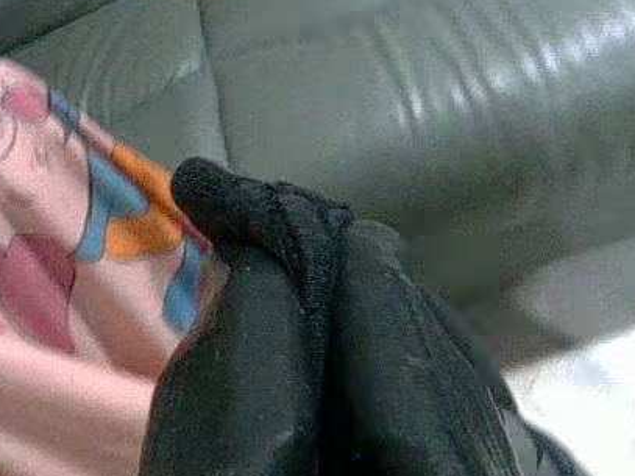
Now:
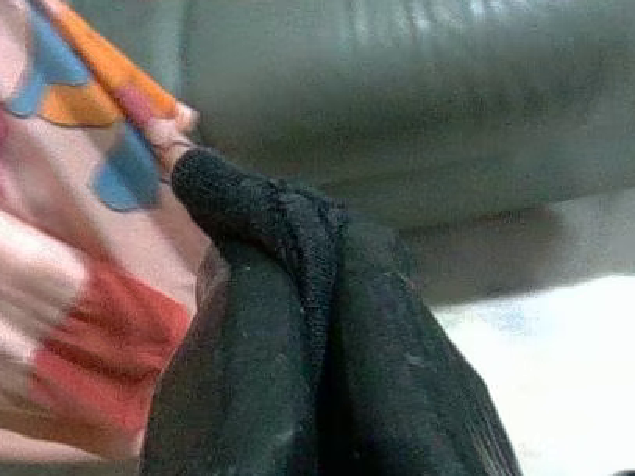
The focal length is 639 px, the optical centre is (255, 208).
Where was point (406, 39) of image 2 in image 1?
[451, 113]
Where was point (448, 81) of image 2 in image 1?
[502, 147]
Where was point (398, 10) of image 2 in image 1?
[437, 85]
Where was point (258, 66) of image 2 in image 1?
[303, 162]
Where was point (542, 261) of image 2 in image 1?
[606, 305]
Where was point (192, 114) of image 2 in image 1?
hidden
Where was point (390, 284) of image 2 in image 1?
on the gripper
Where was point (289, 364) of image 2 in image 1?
on the gripper
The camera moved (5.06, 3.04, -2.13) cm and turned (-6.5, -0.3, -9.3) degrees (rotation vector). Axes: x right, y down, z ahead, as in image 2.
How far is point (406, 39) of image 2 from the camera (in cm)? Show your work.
Match in image 1: (451, 113)
Lens distortion: small
Corrected for the turn = (451, 113) rotated by (6.5, 0.3, 9.3) degrees = (478, 72)
Shift in x = 478 - 406 = 72 px
Pixels from centre = 478 - 255 = 223 px
Depth = (focal length · move right - pixels from centre · move ahead) / shift = (639 · 5.06 - 223 · (-2.13)) / 72 = (3233.34 - (-474.99)) / 72 = 3708.33 / 72 = 51.5 cm
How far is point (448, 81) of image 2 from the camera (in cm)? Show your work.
Match in image 1: (502, 147)
Lens distortion: small
Corrected for the turn = (502, 147) rotated by (6.5, 0.3, 9.3) degrees = (522, 115)
Shift in x = 522 - 448 = 74 px
Pixels from centre = 522 - 255 = 267 px
Depth = (focal length · move right - pixels from centre · move ahead) / shift = (639 · 5.06 - 267 · (-2.13)) / 74 = (3233.34 - (-568.71)) / 74 = 3802.05 / 74 = 51.4 cm
